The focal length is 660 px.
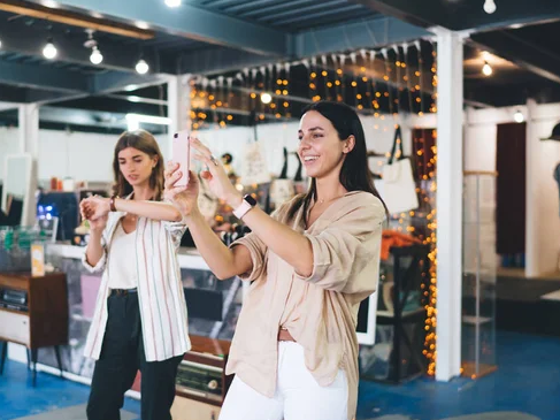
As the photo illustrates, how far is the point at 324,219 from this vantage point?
1681mm

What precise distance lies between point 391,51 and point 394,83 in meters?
0.71

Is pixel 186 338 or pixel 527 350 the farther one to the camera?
pixel 527 350

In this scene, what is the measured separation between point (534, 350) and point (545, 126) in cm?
519

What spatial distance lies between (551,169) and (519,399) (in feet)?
24.3

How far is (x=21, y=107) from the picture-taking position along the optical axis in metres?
9.22

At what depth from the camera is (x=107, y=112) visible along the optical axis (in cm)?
1077

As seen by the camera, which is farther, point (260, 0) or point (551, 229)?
point (551, 229)

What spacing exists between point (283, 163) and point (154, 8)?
2359 mm

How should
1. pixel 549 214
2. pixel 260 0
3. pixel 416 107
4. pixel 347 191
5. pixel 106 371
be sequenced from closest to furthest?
pixel 347 191, pixel 106 371, pixel 260 0, pixel 416 107, pixel 549 214

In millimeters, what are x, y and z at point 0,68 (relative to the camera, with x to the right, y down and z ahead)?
(-3166, -1602, 7533)

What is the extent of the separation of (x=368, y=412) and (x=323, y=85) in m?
4.49

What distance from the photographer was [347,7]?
17.5ft

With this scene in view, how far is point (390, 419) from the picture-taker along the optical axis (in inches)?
163

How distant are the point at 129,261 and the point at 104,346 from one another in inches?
13.6

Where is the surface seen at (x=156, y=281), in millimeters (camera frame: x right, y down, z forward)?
(-486, 282, 2612)

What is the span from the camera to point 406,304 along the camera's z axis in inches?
205

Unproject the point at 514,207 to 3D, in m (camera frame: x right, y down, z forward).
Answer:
(3.97, -0.04, 11.13)

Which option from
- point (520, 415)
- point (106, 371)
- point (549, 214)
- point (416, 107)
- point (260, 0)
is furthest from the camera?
point (549, 214)

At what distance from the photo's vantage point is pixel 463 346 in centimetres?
533

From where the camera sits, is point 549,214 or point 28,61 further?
point 549,214

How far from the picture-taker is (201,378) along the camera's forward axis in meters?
3.67

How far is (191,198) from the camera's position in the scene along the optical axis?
1.64 m
